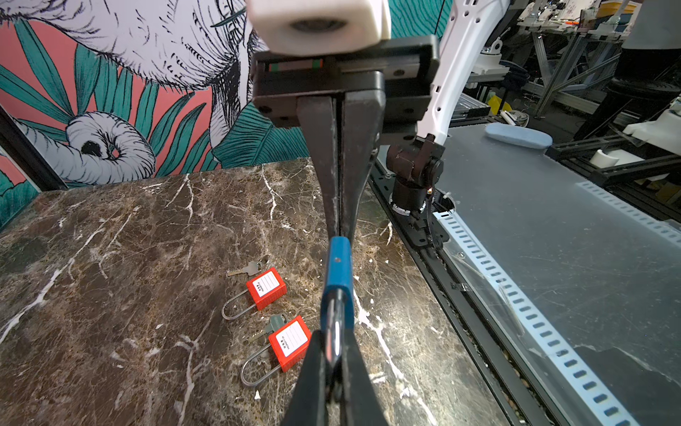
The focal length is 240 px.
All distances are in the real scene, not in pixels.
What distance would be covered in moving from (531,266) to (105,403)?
0.592 m

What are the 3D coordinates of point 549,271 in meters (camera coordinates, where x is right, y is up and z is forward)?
(0.344, -0.098, 0.378)

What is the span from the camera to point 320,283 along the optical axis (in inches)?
14.40

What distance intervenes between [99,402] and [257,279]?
19.7 cm

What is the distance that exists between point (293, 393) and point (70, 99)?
732mm

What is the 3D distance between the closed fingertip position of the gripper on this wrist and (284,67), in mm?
125

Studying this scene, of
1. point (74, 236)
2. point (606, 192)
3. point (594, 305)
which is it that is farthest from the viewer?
point (606, 192)

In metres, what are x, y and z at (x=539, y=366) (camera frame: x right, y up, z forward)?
(0.246, -0.179, 0.284)

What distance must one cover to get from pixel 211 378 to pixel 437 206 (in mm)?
452

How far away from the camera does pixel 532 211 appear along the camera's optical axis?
18.91 inches

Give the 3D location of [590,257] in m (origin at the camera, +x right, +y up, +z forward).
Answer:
(0.431, -0.081, 0.400)

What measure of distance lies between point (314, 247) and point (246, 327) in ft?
0.503

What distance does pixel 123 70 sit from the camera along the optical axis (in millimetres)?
488

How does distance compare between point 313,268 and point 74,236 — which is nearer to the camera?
point 313,268

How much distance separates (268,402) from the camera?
26.1 cm

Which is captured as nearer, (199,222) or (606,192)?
(199,222)

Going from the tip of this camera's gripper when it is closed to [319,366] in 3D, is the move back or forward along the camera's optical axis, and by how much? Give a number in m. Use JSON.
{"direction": "back", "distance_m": 0.021}

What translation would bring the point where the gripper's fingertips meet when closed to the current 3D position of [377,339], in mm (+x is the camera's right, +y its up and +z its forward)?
(59, -111, 215)

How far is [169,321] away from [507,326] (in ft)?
1.482

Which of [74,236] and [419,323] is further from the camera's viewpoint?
[74,236]

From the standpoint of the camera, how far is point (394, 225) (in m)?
0.453

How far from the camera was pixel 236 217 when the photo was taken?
469mm

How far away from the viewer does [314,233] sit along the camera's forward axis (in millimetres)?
440

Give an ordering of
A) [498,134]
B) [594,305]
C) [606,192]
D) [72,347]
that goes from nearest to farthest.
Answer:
[72,347]
[594,305]
[606,192]
[498,134]

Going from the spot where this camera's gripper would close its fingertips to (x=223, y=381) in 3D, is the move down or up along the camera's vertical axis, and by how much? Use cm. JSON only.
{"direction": "down", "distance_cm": 13.8}

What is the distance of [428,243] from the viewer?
0.413 m

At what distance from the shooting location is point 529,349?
0.970ft
